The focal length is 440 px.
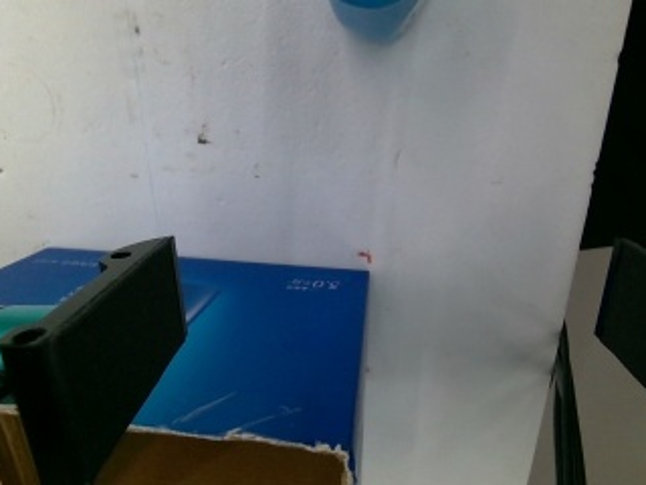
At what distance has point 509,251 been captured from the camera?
0.300 meters

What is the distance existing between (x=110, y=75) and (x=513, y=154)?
270 mm

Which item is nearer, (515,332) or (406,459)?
(515,332)

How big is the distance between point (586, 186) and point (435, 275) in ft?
0.383

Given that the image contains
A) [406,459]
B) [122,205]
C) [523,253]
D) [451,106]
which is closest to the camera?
[451,106]

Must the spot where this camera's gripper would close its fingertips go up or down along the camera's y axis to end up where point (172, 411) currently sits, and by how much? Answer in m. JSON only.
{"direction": "down", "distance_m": 0.067}

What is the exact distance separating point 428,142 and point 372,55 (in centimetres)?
6.5

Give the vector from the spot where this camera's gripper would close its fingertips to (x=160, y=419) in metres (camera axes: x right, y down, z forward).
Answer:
(-0.082, 0.068, 0.067)

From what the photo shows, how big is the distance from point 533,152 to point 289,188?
16.4 cm

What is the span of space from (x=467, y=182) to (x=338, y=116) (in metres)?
0.096

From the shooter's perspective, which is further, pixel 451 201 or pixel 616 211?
pixel 616 211

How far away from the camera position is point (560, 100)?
26.3 cm

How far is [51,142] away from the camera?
31.8 centimetres

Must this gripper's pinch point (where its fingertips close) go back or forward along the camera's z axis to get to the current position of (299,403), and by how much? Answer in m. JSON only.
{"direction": "forward", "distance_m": 0.076}

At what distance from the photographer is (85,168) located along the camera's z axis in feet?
1.055

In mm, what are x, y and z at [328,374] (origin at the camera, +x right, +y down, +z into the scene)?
(3, 62, 205)

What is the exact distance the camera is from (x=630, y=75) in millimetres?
339

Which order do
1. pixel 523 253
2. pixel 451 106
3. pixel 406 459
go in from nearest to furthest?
pixel 451 106 → pixel 523 253 → pixel 406 459

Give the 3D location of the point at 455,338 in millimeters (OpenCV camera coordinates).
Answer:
(101, 73, 328)

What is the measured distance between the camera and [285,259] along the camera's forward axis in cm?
32.4

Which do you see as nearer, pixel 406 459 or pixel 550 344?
pixel 550 344

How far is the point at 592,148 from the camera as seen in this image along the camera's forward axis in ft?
0.885

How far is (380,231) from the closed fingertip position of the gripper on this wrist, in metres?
0.198

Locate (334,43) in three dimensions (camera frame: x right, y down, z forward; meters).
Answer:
(0.007, -0.123, 0.270)

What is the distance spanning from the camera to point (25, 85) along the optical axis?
30.7 cm

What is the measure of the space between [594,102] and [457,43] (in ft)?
0.307

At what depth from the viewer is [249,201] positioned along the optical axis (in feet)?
1.025
